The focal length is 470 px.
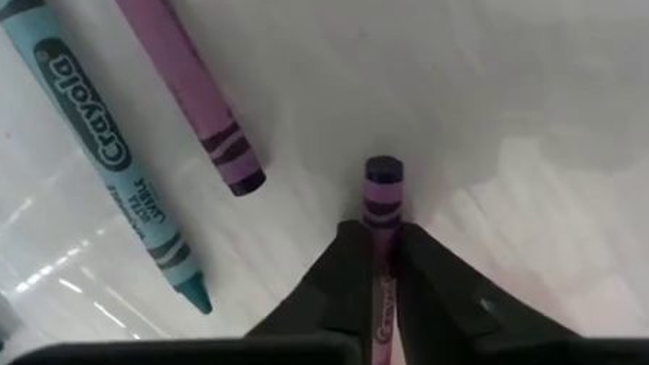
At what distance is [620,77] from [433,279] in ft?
0.181

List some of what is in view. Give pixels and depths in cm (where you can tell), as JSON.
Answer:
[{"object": "teal crayon", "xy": [91, 117], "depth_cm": 9.6}, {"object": "purple crayon", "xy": [381, 189]}]

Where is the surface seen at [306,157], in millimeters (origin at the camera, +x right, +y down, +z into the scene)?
(-4, -5, 101)

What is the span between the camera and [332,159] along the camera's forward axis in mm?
100

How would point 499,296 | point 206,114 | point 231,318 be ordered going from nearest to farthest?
point 499,296
point 206,114
point 231,318

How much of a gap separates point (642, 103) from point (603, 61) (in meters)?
0.013

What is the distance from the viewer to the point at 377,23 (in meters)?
0.086

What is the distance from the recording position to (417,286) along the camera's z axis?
0.255 ft

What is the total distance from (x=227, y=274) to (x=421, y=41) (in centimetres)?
7.3

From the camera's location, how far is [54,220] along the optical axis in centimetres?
11.4

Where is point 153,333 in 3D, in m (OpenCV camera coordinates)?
(-0.047, 0.041, 0.131)

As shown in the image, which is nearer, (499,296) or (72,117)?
(499,296)

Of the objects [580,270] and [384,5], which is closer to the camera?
[384,5]

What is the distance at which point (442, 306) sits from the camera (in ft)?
0.221

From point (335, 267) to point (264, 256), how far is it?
0.037 meters

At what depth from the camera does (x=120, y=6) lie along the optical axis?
0.088 metres

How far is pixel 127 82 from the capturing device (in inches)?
3.74

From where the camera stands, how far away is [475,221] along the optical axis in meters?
0.106
